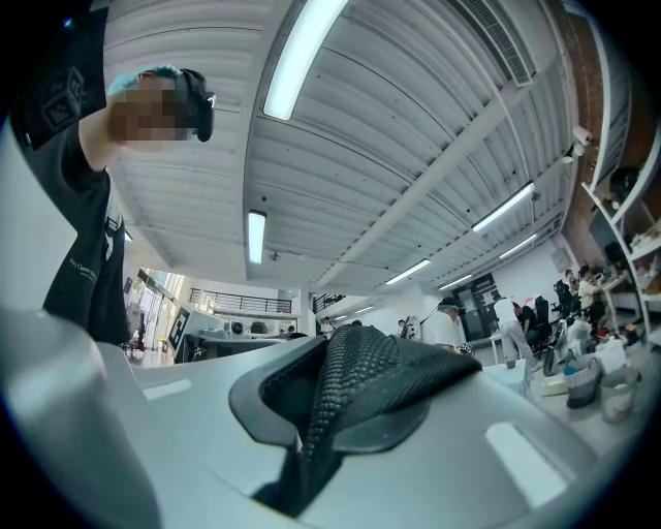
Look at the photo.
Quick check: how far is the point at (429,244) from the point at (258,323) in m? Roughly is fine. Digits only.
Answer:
4.0
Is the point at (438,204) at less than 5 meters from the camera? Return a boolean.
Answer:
true
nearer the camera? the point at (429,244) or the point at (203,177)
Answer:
point at (203,177)
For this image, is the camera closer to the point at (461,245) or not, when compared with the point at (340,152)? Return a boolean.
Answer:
false
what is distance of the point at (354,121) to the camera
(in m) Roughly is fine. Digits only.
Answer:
1.1
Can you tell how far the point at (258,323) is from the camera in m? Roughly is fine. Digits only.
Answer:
2.9
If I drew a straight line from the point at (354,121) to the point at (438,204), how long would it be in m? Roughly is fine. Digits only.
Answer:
1.8
